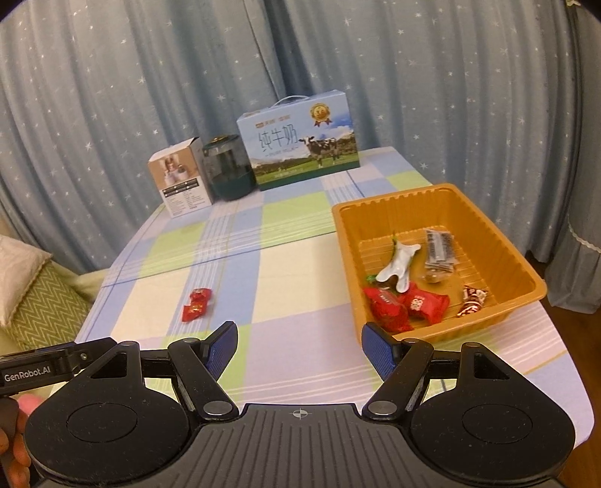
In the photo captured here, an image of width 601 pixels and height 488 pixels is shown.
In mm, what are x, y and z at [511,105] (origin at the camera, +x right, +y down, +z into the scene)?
(804, -587, 722)

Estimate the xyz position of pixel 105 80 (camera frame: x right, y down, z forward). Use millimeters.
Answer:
(-678, -628, 653)

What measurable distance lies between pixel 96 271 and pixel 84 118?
2.263ft

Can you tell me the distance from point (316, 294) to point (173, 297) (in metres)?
0.265

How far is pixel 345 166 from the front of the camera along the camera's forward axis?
0.704 meters

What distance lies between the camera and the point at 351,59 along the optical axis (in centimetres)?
69.4

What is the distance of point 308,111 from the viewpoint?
24.32 inches

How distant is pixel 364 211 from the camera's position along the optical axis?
0.443 m

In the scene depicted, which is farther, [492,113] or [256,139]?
[492,113]

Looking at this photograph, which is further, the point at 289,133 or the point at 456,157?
the point at 456,157

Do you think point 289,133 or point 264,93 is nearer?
point 289,133

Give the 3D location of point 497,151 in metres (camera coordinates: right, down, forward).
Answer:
(0.805, -0.441, 0.875)

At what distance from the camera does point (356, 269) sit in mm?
328

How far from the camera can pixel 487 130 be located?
2.780 feet

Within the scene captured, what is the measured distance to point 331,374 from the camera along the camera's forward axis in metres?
0.296

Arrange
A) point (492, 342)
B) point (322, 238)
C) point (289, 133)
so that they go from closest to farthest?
point (492, 342), point (322, 238), point (289, 133)

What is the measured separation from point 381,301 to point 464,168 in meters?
1.006

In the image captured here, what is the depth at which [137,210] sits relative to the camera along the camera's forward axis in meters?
1.002

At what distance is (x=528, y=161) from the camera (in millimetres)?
802

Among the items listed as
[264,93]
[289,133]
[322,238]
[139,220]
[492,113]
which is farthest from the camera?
[139,220]

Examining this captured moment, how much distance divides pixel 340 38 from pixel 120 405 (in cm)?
94.1

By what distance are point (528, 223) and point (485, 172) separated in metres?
0.316

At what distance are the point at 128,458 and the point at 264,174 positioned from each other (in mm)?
724
